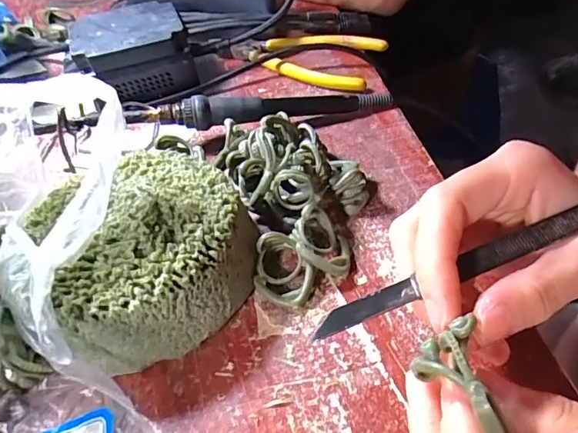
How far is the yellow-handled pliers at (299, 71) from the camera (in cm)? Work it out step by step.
Edges: (230, 49), (387, 49)
True span parallel to the image plane ~ 13.3 cm
Span in pixels = 387 - 230 = 157 px
Focal length ~ 460 px
Depth = focal length * true span / span in pixels = 460 * 13.3 / 157 = 39.0 cm
